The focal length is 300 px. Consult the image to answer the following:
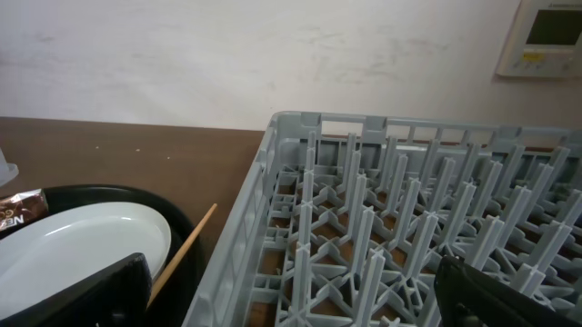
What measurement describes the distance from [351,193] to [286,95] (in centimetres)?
28.3

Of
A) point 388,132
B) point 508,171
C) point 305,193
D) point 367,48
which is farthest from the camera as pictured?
point 367,48

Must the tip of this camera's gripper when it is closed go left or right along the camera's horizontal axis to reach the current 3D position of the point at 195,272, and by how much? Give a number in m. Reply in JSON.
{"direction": "left", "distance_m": 0.089}

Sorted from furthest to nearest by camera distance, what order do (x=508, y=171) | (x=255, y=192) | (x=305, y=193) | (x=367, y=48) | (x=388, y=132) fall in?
1. (x=367, y=48)
2. (x=388, y=132)
3. (x=508, y=171)
4. (x=305, y=193)
5. (x=255, y=192)

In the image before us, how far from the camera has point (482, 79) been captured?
1.788 ft

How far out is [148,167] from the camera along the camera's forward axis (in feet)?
1.592

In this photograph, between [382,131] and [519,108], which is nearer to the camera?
[382,131]

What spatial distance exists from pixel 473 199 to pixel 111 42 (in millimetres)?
670

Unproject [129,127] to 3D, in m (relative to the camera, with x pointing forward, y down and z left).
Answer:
(0.625, -0.076, 0.338)

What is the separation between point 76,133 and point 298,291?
0.589 m

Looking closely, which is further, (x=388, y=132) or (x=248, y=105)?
(x=248, y=105)

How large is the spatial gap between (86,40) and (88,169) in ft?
0.903

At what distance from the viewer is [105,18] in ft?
1.795

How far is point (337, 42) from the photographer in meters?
0.537

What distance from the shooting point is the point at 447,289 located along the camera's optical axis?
8.8 centimetres

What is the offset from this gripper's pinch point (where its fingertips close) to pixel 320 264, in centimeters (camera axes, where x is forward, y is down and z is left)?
(19.6, 6.6, -3.2)

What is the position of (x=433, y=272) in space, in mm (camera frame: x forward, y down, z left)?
(295, 110, -146)

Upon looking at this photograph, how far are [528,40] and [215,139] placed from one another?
1.927 ft

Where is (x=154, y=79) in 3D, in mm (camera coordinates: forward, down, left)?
(595, -170, 272)

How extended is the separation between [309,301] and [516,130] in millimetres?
385

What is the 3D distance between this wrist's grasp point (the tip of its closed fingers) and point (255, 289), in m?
0.191

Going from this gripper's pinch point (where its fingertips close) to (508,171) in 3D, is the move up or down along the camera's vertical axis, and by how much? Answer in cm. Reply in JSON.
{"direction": "up", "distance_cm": 2.4}

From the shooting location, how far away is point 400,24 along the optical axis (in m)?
0.515

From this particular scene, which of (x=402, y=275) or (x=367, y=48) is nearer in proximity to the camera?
(x=402, y=275)

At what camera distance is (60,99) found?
0.633 metres

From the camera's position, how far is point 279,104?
0.600 m

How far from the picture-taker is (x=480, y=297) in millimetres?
73
